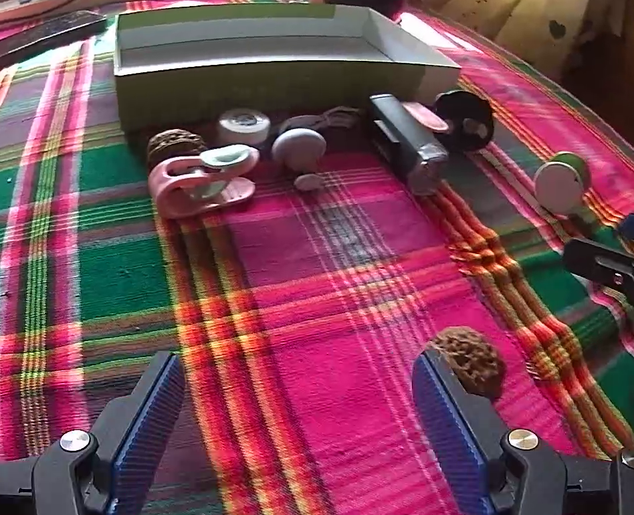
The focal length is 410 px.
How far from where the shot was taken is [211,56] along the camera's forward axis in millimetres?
297

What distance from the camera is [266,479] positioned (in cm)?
11.1

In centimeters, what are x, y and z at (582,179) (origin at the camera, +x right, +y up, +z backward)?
(16.2, 4.6, -21.0)

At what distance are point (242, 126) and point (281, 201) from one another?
0.149ft

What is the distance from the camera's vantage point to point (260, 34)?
0.336 metres

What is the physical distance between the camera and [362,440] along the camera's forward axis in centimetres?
12.5

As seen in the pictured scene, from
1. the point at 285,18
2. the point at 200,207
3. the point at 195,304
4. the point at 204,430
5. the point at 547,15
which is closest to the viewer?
the point at 204,430

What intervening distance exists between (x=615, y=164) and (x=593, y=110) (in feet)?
2.627

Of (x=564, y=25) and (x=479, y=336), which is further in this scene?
(x=564, y=25)

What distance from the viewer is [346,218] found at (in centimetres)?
19.4

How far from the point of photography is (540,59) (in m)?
0.856

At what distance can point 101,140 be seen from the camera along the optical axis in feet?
0.683

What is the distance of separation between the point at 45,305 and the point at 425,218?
0.179m

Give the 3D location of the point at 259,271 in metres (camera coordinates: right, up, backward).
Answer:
(-0.023, -0.006, -0.165)

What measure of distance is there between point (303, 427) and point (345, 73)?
20.8 centimetres

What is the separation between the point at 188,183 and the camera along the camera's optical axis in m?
0.167

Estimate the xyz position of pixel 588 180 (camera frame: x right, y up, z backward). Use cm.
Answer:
(17.3, 4.8, -21.8)

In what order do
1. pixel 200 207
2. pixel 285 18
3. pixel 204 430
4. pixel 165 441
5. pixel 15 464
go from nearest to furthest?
pixel 15 464
pixel 165 441
pixel 204 430
pixel 200 207
pixel 285 18

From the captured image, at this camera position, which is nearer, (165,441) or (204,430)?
(165,441)

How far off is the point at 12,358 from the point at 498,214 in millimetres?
245

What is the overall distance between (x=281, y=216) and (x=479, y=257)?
9.7 cm

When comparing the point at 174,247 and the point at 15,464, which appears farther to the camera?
the point at 174,247

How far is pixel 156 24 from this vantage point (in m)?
0.289
